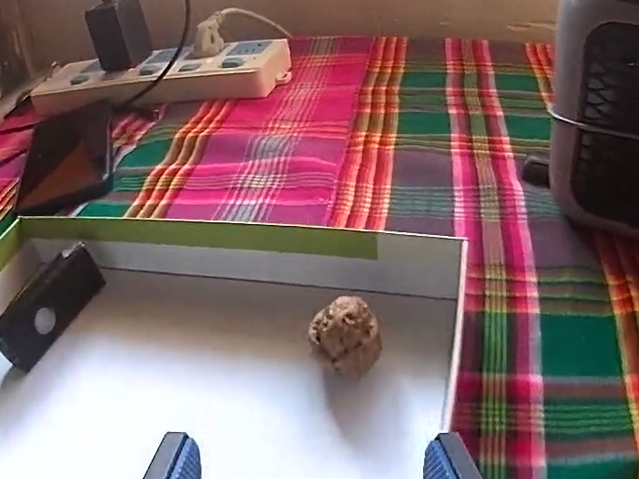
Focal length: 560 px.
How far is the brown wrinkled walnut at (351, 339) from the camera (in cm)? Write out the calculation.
Actual size ≈ 2.8 cm
Endpoints: (321, 309), (374, 362)
Apparent size = √((374 − 321)² + (362 − 309)²) = 75 px
Depth = focal length × actual size / apparent size = 560 × 2.8 / 75 = 20.9 cm
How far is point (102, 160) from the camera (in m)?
0.368
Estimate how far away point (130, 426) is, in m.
0.218
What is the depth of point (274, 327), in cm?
24.5
